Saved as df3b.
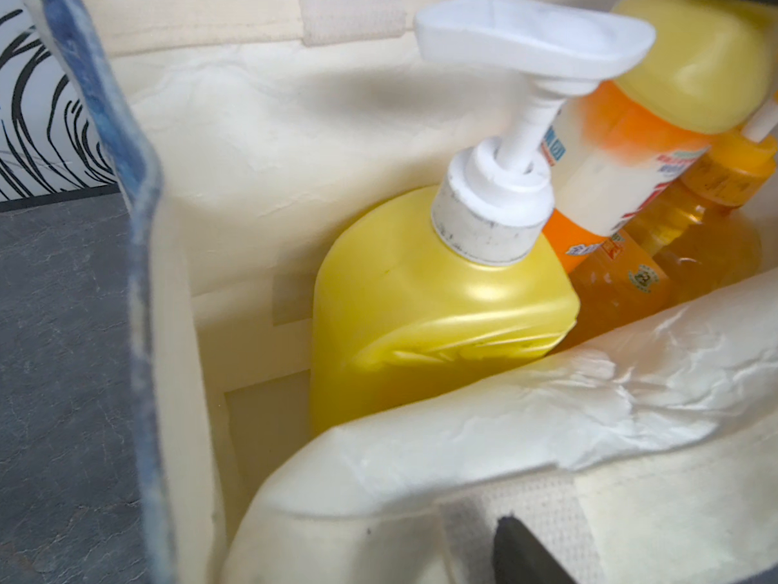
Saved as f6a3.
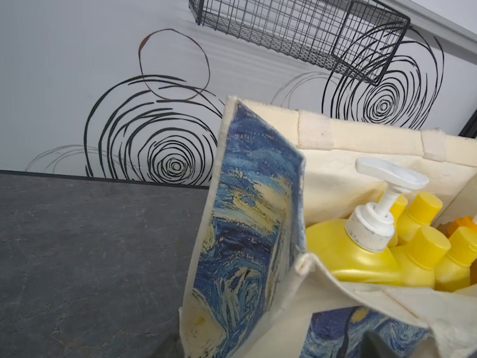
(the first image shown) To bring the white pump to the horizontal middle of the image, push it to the left.
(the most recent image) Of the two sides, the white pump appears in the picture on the right.
